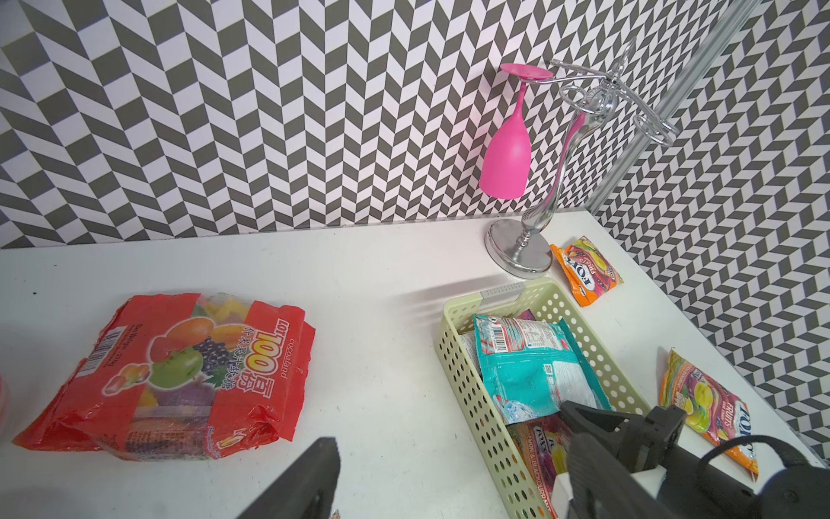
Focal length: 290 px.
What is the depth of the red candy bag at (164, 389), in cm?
28.6
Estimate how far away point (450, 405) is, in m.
0.38
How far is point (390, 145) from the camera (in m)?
0.46
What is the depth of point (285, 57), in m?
0.33
